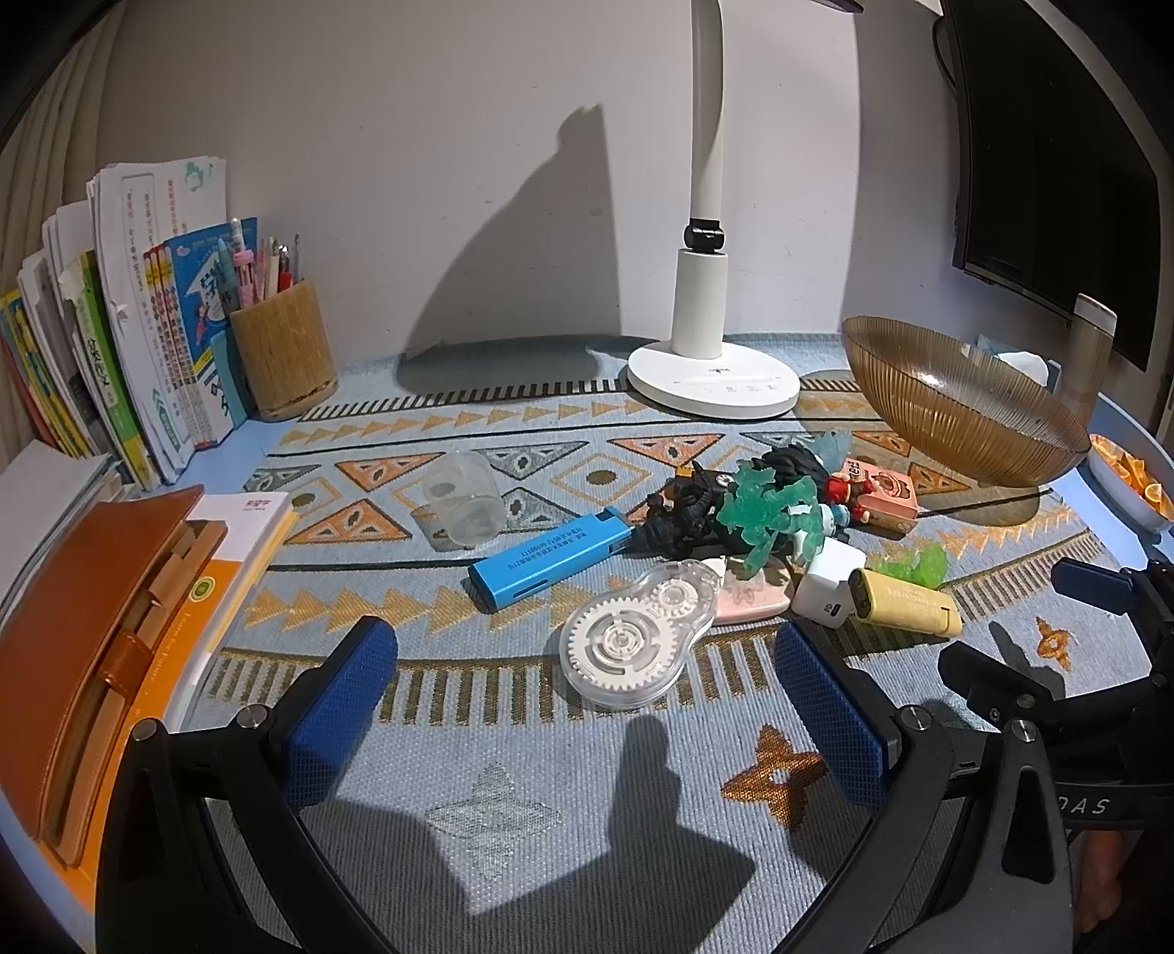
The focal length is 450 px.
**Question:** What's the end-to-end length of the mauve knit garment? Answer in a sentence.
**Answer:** I don't see the mauve knit garment anywhere in the frame.

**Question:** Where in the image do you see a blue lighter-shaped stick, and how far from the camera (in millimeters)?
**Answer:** x=547, y=562, 201 millimeters

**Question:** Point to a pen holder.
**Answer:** x=283, y=360

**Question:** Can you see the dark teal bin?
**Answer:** No

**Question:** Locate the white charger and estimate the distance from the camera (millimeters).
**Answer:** x=826, y=591, 167 millimeters

